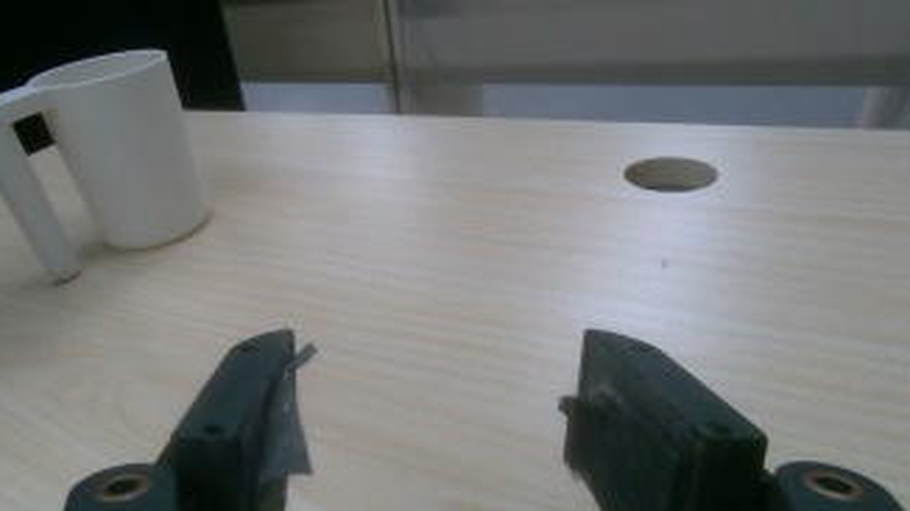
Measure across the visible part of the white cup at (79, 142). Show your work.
Real size: about 10.5 cm
Edges: (54, 72), (118, 248)
Size in pixels = sqrt((118 - 54)^2 + (248 - 72)^2) = 187 px
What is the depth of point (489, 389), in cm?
22.8
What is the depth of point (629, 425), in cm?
8.3
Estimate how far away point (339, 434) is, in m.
0.220
